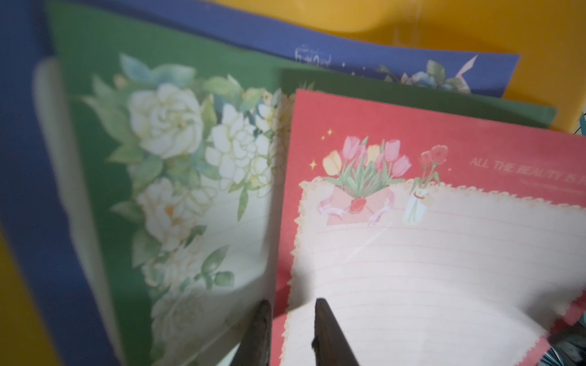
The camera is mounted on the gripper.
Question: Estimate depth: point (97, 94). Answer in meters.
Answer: 0.046 meters.

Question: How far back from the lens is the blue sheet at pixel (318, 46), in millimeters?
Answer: 73 millimeters.

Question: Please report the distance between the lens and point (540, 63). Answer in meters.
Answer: 0.086 meters.

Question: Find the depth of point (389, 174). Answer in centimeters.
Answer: 8.7 centimeters.

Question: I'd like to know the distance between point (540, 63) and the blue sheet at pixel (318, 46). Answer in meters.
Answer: 0.089 meters.

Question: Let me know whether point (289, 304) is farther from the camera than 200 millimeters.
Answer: No.

